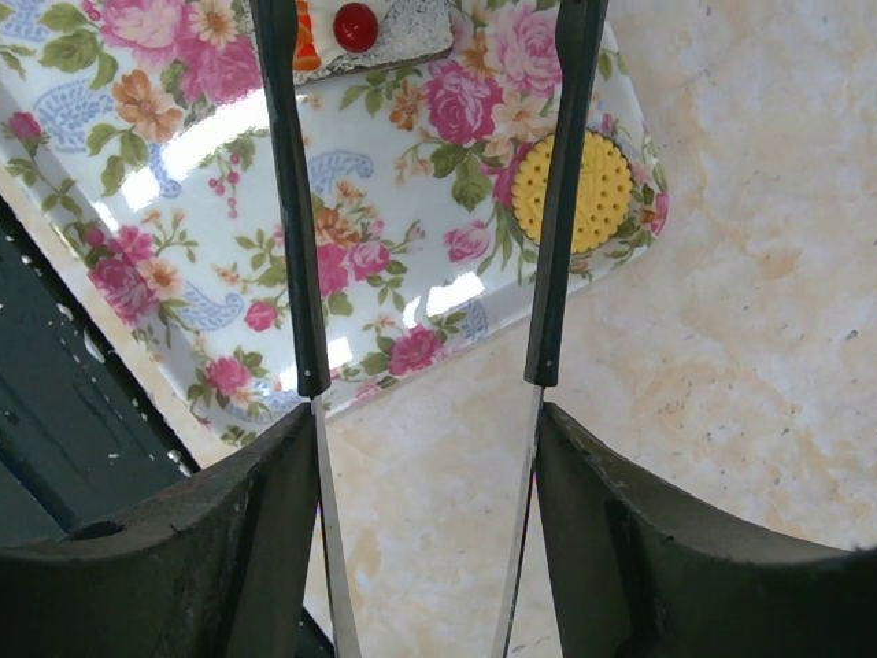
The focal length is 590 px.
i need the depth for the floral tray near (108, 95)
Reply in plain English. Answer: Its depth is about 0.214m.
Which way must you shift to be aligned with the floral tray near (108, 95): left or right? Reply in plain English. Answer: Left, as far as I can tell.
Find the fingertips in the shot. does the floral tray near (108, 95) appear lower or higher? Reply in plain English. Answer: The floral tray near (108, 95) is higher in the shot.
